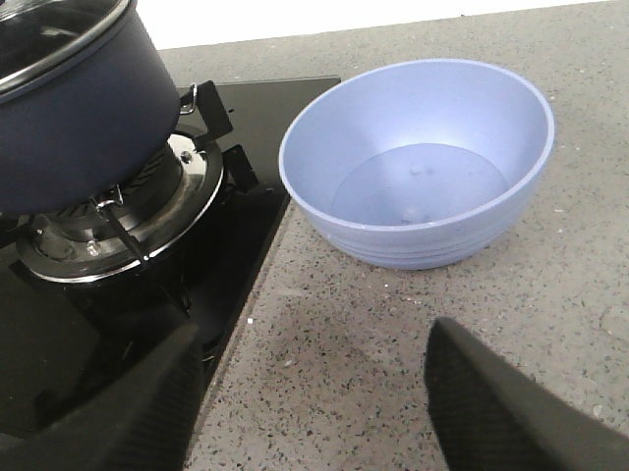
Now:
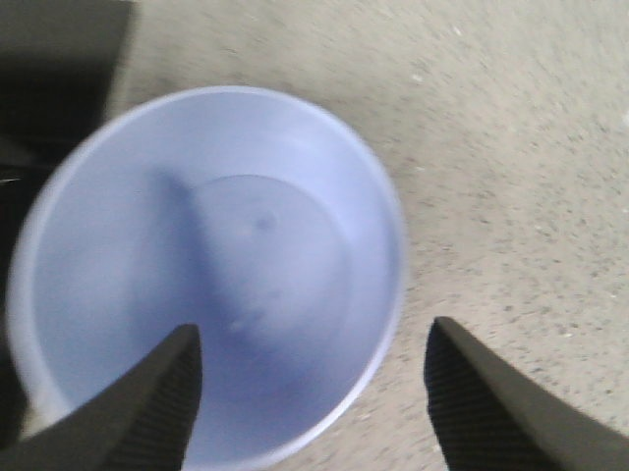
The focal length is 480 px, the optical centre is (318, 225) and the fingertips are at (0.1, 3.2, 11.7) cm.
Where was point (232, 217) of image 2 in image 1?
[402, 165]
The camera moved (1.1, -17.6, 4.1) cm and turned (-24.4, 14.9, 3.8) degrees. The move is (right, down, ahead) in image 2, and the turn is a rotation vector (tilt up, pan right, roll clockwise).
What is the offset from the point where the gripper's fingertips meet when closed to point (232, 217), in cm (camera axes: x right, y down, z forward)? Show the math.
Match in image 1: (402, 165)
Lens distortion: small
With the camera's turn undone = (402, 165) rotated by (24.4, -14.9, -3.8) degrees = (265, -71)
Shift in y = -71 - 217 = -288 px
Pixels from centre = -71 - 225 = -296 px
Depth = (focal length * move down - pixels from centre * move ahead) / shift = (480 * (-17.6) - (-296) * 4.1) / (-288) = (-8448 - (-1213.6)) / (-288) = -7234.4 / (-288) = 25.1 cm
Right of the camera = (x - centre x) * depth / focal length = (232 - 318) * 25.1 / 480 = -4.5 cm
Down from the camera = (y - centre y) * depth / focal length = (217 - 225) * 25.1 / 480 = -0.4 cm
Offset = (right, down, depth) - fingertips = (-4.5, -0.4, 25.1) - (0.1, 3.2, 11.7) = (-4.6, -3.6, 13.4) cm
Between the fingers? no
